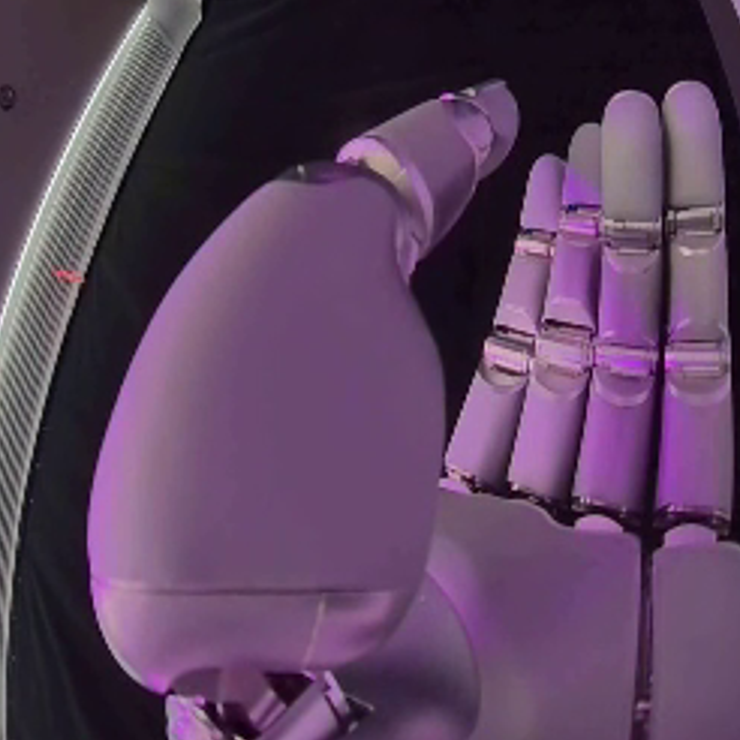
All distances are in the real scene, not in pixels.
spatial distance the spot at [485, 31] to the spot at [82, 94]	135 centimeters
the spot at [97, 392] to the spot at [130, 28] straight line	109 centimeters
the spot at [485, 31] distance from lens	77 centimeters
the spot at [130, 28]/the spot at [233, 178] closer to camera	the spot at [233, 178]
